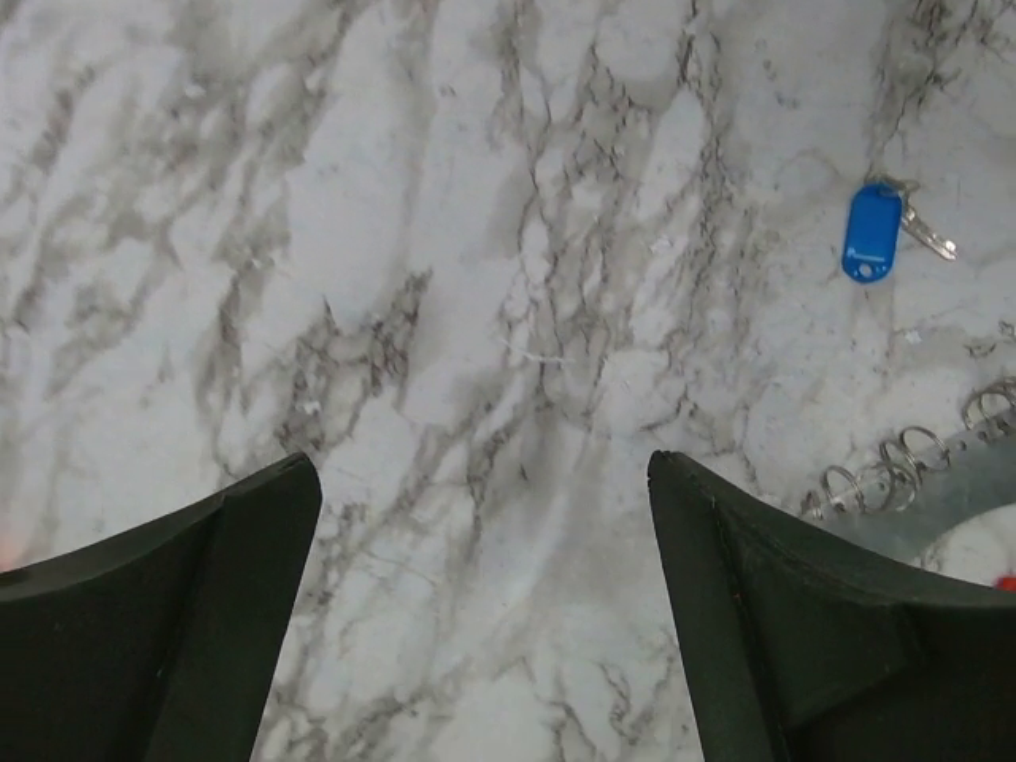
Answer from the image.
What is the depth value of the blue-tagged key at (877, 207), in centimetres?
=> 29.1 cm
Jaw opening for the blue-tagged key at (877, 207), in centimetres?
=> 2.3 cm
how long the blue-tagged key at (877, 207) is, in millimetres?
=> 49 mm
